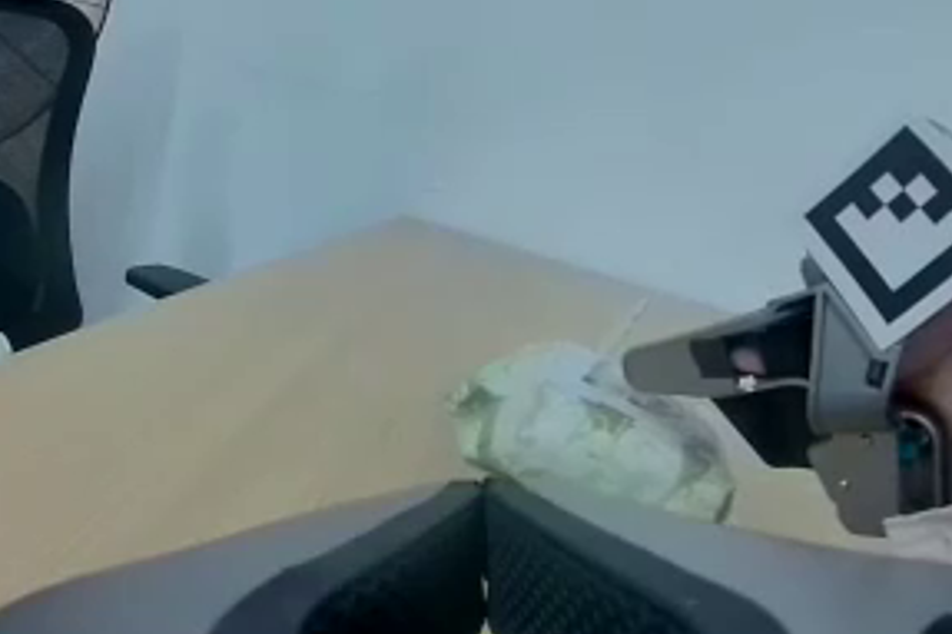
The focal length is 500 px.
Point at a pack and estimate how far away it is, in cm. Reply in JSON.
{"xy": [588, 426], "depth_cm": 26.5}
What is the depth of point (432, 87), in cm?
100.6
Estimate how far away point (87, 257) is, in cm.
120.8
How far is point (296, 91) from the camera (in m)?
1.052
